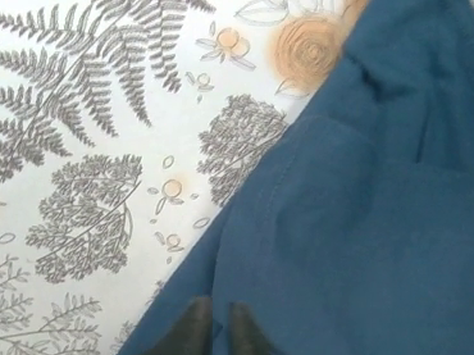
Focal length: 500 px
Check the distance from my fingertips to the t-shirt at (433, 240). around 12.9 centimeters
